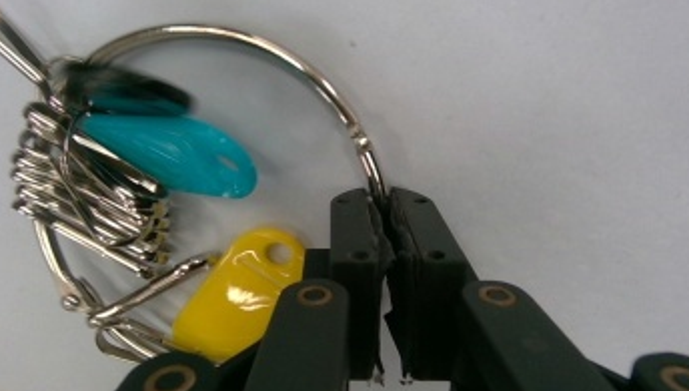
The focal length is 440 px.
| straight-line distance the point at column 361, row 15 to the teal tag @ column 171, row 151 (inches) | 2.0 |
| the teal tag @ column 171, row 151 distance from viewpoint (inches) | 3.7 |
| the yellow tag @ column 243, row 287 depth estimate (inches) | 4.4 |
| the point at column 503, row 137 → the yellow tag @ column 243, row 287 length (inches) | 2.9 |
| camera range to the point at column 577, row 249 (inches) | 4.2 |
| point-to-point distance the point at column 169, row 333–the point at column 231, row 97 (inches) | 2.7 |
| closer to viewer the point at column 169, row 333 vs the point at column 361, row 15 | point at column 361, row 15 |
